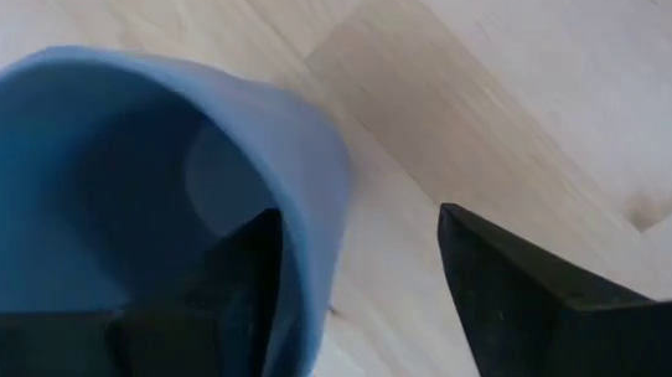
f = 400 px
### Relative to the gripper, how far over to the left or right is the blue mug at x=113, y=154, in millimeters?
89mm to the left, approximately.

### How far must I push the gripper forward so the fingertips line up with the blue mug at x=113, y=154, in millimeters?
Estimated 46mm.

